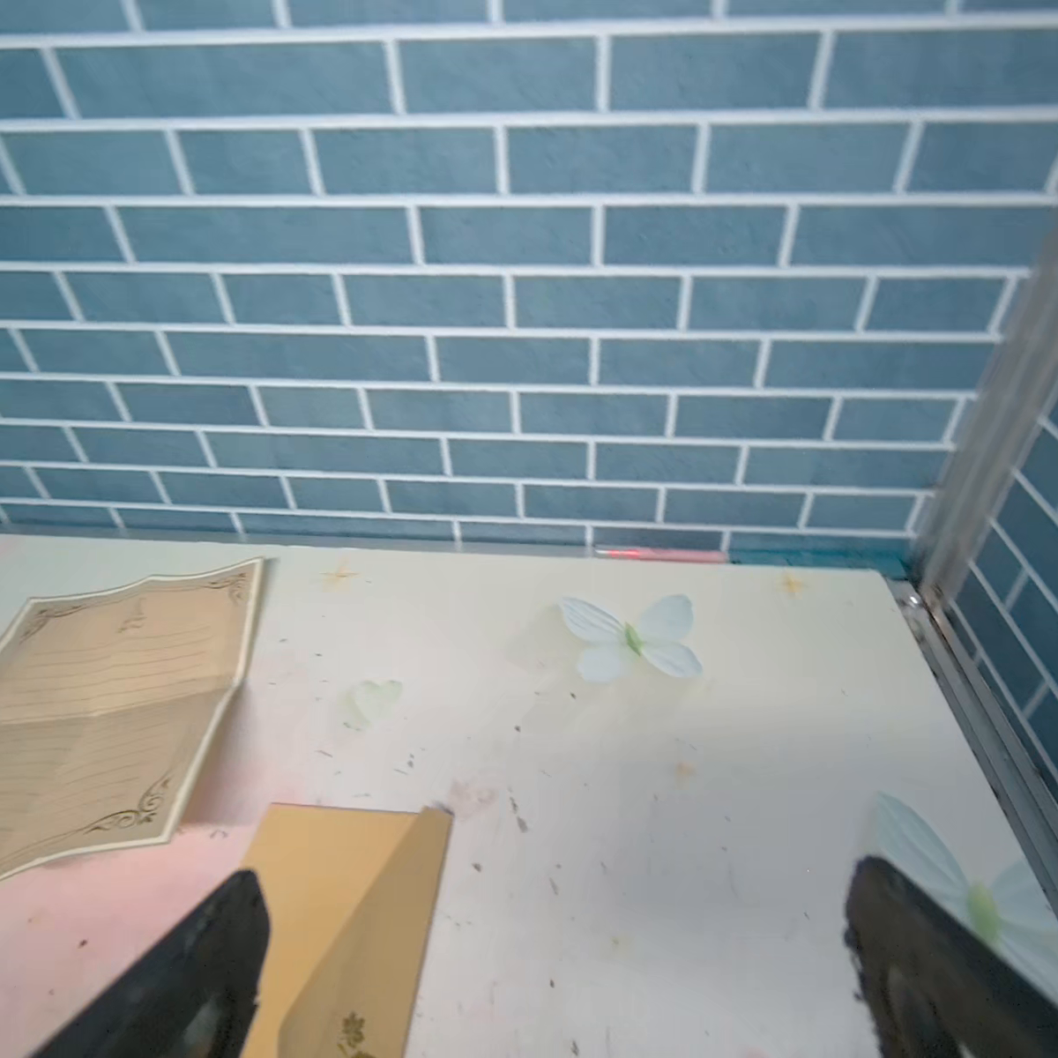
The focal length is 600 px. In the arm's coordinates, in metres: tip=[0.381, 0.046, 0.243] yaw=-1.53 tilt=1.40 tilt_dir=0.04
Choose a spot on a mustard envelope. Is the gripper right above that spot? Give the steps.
Mustard envelope: pixel (347, 899)
Going straight down, the gripper lands: below the picture
Offset right in the picture ~ -0.104 m
Offset up in the picture ~ 0.106 m
Picture right, in the arm's axes = (cos(yaw), sin(yaw)) = (cos(-1.53), sin(-1.53)) = (0.041, -0.999)
Picture up, in the arm's axes = (-sin(yaw), cos(yaw)) = (0.999, 0.041)
Move = offset right * picture right + offset up * picture up = -0.104 * (0.041, -0.999) + 0.106 * (0.999, 0.041) = (0.102, 0.108) m
Goal = tip + move = (0.381, 0.046) + (0.102, 0.108) = (0.483, 0.154) m
Distance to move = sqrt(0.102**2 + 0.108**2) = 0.149 m
Lined up (within 0.02 m)? 0.149 >= 0.02, so no
